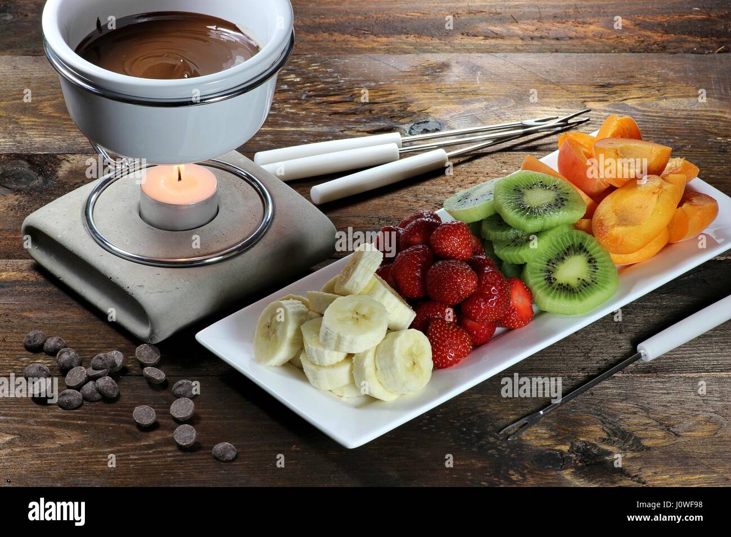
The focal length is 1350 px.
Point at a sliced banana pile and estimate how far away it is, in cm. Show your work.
Location: (348, 335)
Endpoints: (260, 317), (431, 352)
Size in pixels = sqrt((431 - 260)^2 + (352 - 317)^2) = 175 px
Physical size: about 8.2 cm
Depth = focal length * physical size / size in pixels = 1350 * 8.2 / 175 = 63.3 cm
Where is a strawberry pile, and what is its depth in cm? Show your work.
Location: (451, 285)
Endpoints: (394, 226), (493, 333)
Size in pixels = sqrt((493 - 394)^2 + (333 - 226)^2) = 146 px
Physical size: about 7.2 cm
Depth = focal length * physical size / size in pixels = 1350 * 7.2 / 146 = 66.6 cm
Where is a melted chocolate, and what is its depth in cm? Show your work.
Location: (167, 46)
Endpoints: (76, 48), (256, 44)
Size in pixels = sqrt((256 - 76)^2 + (48 - 44)^2) = 180 px
Physical size: about 9.0 cm
Depth = focal length * physical size / size in pixels = 1350 * 9.0 / 180 = 67.5 cm
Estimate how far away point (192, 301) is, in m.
0.687
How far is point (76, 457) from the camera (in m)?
0.634
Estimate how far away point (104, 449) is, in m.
0.638
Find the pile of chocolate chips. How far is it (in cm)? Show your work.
Location: (109, 387)
Endpoints: (22, 343), (234, 447)
Size in pixels = sqrt((234 - 22)^2 + (447 - 343)^2) = 236 px
Physical size: about 11.6 cm
Depth = focal length * physical size / size in pixels = 1350 * 11.6 / 236 = 66.4 cm
